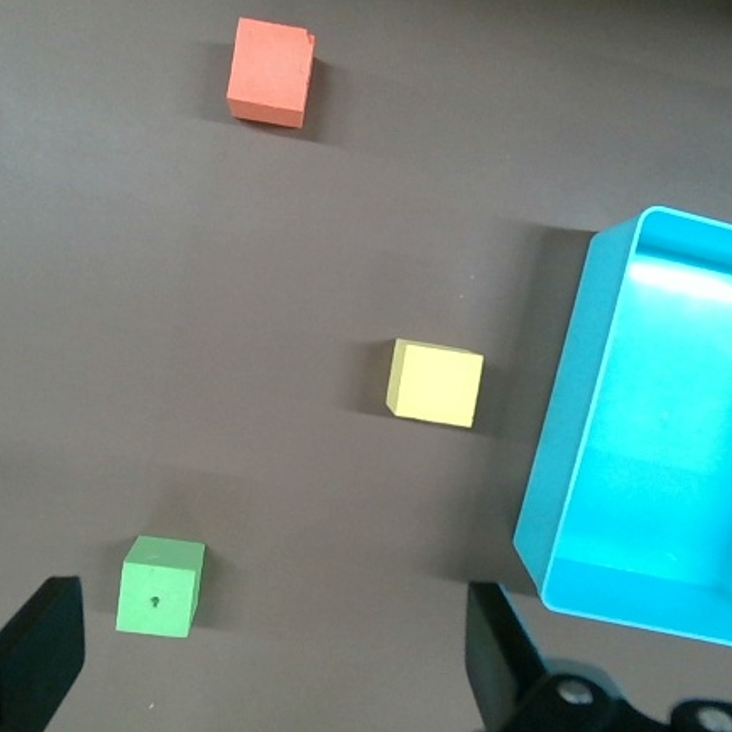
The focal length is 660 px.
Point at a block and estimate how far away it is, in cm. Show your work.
Position in the image: (273, 54)
Edges: (262, 121), (278, 24)
Size in the image = sqrt((278 - 262)**2 + (121 - 24)**2) = 98 px
True size ~ 7.3 cm
Depth = focal length * true size / size in the image = 660 * 7.3 / 98 = 49.2 cm
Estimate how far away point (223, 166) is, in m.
0.564
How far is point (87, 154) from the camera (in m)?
0.558
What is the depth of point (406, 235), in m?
0.576
